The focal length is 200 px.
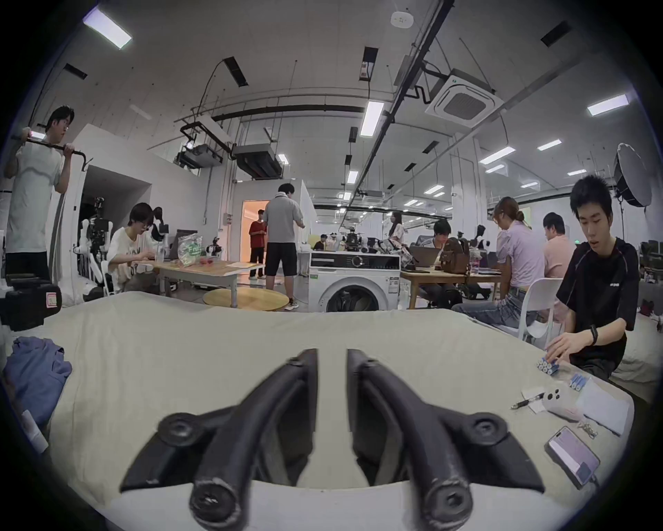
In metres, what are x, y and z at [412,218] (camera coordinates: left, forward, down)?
(-3.466, 7.804, -2.034)

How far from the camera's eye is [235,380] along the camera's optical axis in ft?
1.16

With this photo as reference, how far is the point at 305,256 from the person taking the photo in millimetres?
6025

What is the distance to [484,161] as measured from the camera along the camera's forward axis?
354.6cm

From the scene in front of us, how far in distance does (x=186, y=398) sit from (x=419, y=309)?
104.5cm

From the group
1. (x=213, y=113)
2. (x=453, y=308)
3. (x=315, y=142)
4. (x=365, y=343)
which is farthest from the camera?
(x=315, y=142)

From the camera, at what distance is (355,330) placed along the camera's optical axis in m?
0.70

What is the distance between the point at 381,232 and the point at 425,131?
14.439 feet

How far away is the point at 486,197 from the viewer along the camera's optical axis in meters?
4.94

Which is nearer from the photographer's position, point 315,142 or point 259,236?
point 259,236

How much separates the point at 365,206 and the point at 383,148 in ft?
8.43

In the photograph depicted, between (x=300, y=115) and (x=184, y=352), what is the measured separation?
6.76m

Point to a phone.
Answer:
(572, 457)

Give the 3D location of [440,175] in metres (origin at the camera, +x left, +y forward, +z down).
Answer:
(-4.280, 6.464, -3.546)

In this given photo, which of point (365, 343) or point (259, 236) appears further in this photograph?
point (259, 236)

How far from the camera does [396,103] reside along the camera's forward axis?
104.80 inches

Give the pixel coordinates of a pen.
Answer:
[526,401]

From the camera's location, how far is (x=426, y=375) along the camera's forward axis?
1.288 ft

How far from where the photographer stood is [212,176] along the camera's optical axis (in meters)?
4.99
